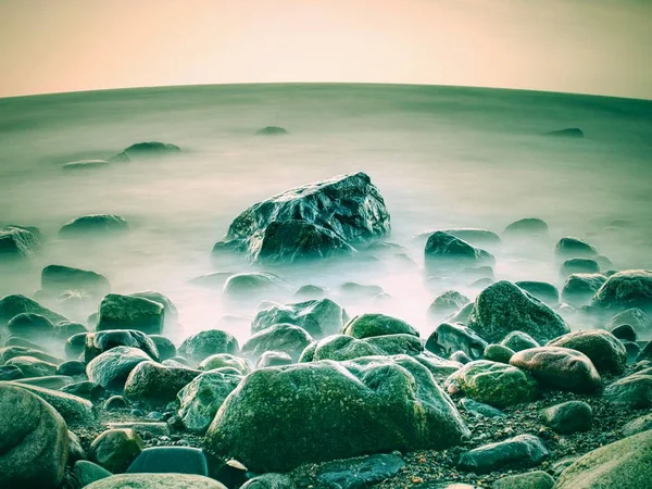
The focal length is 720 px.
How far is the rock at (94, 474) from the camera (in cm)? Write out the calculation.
Opposite edges: (78, 487), (111, 472)
Actual size ≈ 19.0 cm
Apparent size = sqrt((111 - 78)^2 + (487 - 472)^2) = 36 px
Distance from the camera = focal length * actual size / apparent size = 720 * 19.0 / 36 = 380.0 cm
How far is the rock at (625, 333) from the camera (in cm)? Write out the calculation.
Opposite edges: (610, 331), (637, 336)
Actual size ≈ 26.2 cm
Apparent size = sqrt((637 - 610)^2 + (336 - 331)^2) = 27 px
Distance from the camera = focal length * actual size / apparent size = 720 * 26.2 / 27 = 698.7 cm
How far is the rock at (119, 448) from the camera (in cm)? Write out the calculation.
Opposite edges: (130, 428), (99, 465)
Actual size ≈ 27.1 cm
Apparent size = sqrt((130 - 99)^2 + (465 - 428)^2) = 48 px
Distance from the camera = focal length * actual size / apparent size = 720 * 27.1 / 48 = 406.5 cm
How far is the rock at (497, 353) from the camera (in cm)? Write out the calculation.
Opposite edges: (484, 349), (512, 356)
Actual size ≈ 21.9 cm
Apparent size = sqrt((512 - 484)^2 + (356 - 349)^2) = 29 px
Distance from the camera = focal length * actual size / apparent size = 720 * 21.9 / 29 = 543.7 cm
